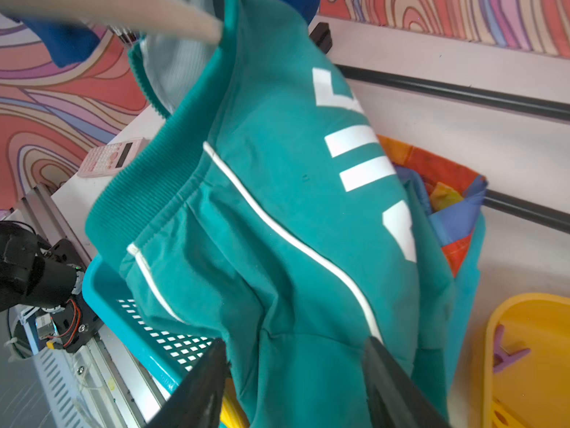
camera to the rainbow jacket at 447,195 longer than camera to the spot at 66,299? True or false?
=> False
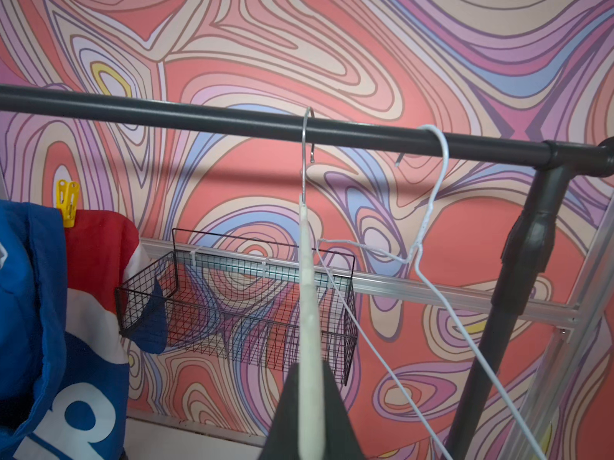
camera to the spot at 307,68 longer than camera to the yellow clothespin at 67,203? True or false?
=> True
